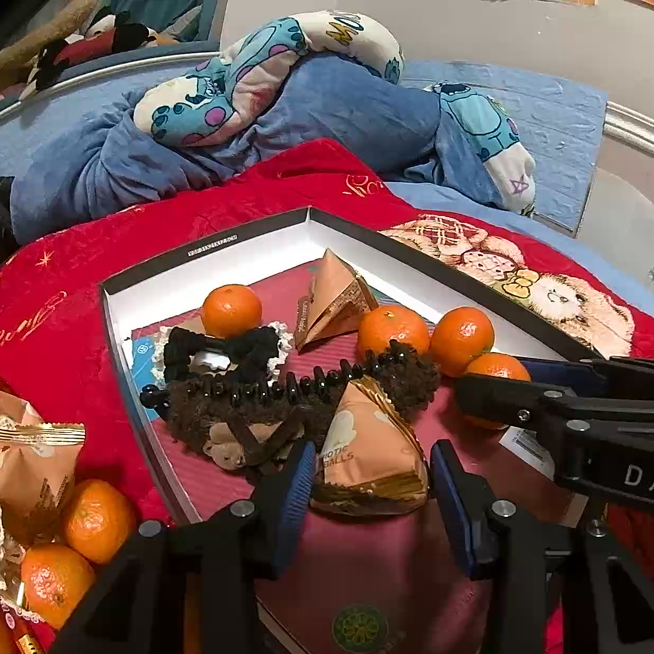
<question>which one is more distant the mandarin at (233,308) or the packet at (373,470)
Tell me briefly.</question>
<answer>The mandarin, it's more distant.</answer>
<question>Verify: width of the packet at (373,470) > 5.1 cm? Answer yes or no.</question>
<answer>No.</answer>
